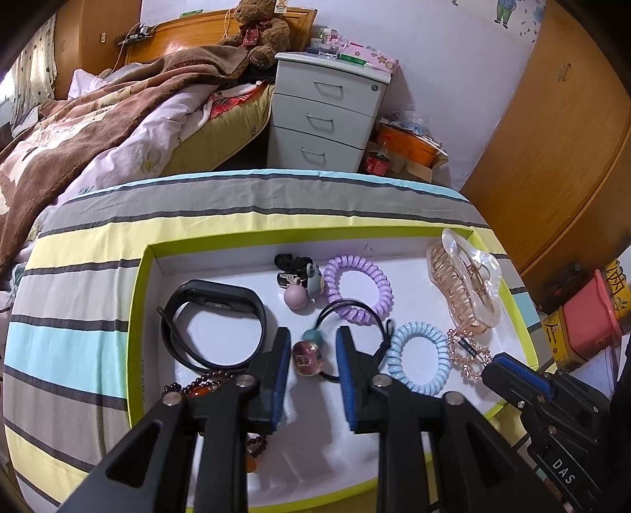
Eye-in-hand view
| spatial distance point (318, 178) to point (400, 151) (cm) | 93 |
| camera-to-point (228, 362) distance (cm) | 13 |
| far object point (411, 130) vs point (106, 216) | point (411, 130) |
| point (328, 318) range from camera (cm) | 16 |
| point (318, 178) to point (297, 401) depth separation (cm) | 12 |
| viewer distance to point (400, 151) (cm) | 96 |
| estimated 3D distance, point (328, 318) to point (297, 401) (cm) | 6 |
